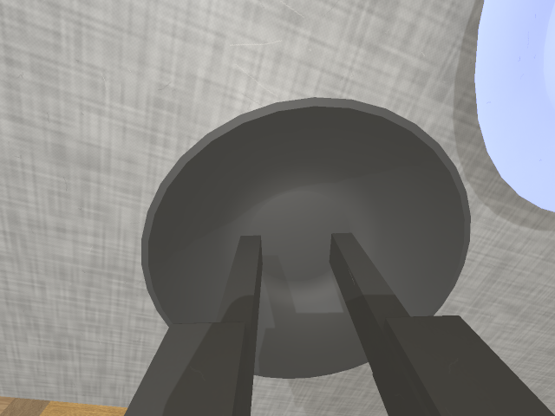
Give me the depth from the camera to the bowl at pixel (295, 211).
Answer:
Roughly 13.4 cm from the viewpoint.
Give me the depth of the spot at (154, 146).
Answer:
Roughly 11.9 cm from the viewpoint.
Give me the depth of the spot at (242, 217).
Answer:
Roughly 13.3 cm from the viewpoint.
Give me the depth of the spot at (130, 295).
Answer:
Roughly 15.5 cm from the viewpoint.
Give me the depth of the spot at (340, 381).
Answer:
Roughly 20.9 cm from the viewpoint.
